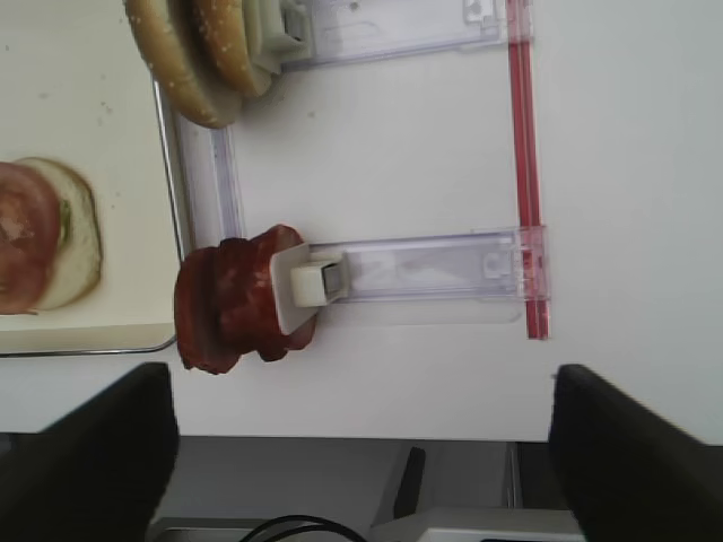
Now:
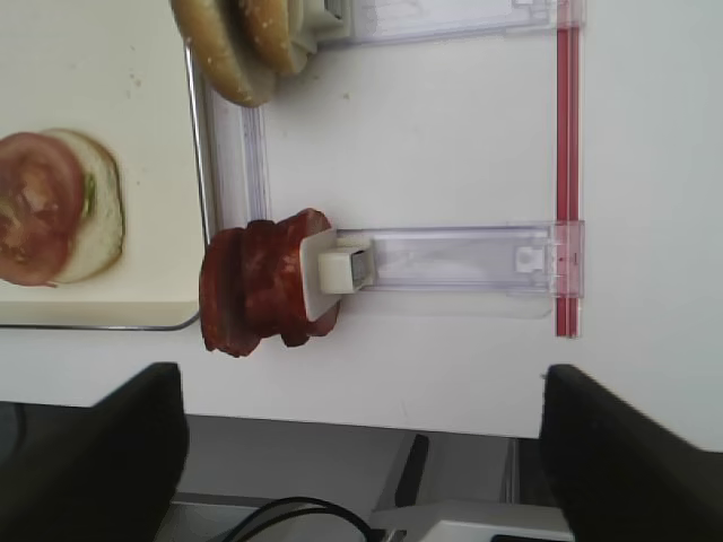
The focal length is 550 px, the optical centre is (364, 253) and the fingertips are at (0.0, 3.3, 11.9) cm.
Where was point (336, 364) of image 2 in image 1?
[316, 377]
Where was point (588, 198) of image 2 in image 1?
[548, 203]
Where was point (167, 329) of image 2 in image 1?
[148, 350]
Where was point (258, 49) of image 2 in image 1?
[220, 72]
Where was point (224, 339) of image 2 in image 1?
[201, 357]
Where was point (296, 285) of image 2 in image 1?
[268, 299]
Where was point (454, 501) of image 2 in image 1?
[441, 509]
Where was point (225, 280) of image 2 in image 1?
[199, 299]
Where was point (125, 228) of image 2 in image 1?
[103, 253]
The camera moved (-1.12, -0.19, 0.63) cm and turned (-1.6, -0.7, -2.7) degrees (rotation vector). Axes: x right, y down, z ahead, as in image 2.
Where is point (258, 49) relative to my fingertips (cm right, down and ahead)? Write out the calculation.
In image 1: (220, 72)
Lens distortion: small
Corrected for the turn = (220, 72) rotated by (1.6, 0.7, 2.7) degrees = (235, 49)
Disparity in x = 235 - 258 = -23 px
Pixels from centre = 235 - 364 = -129 px
Depth = (focal length · move right - pixels from centre · move ahead) / disparity = (550 · (-1.12) - (-129) · 0.63) / (-23) = (-616 - (-81.27)) / (-23) = -534.73 / (-23) = 23.2 cm
Right of the camera = (x - centre x) · depth / focal length = (258 - 364) · 23.2 / 550 = -4.5 cm
Down from the camera = (y - centre y) · depth / focal length = (49 - 253) · 23.2 / 550 = -8.6 cm
Offset = (right, down, depth) - fingertips = (-4.5, -8.6, 23.2) - (0.0, 3.3, 11.9) = (-4.5, -11.9, 11.3) cm
Is that point where the fingertips would close? no
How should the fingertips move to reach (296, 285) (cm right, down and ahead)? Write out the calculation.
In image 1: (268, 299)
Lens distortion: small
Corrected for the turn = (268, 299) rotated by (1.6, 0.7, 2.7) degrees = (273, 279)
Disparity in x = 273 - 296 = -23 px
Pixels from centre = 273 - 364 = -91 px
Depth = (focal length · move right - pixels from centre · move ahead) / disparity = (550 · (-1.12) - (-91) · 0.63) / (-23) = (-616 - (-57.33)) / (-23) = -558.67 / (-23) = 24.3 cm
Right of the camera = (x - centre x) · depth / focal length = (296 - 364) · 24.3 / 550 = -3.0 cm
Down from the camera = (y - centre y) · depth / focal length = (285 - 253) · 24.3 / 550 = 1.4 cm
Offset = (right, down, depth) - fingertips = (-3.0, 1.4, 24.3) - (0.0, 3.3, 11.9) = (-3.0, -1.9, 12.4) cm
Is that point where the fingertips would close? no
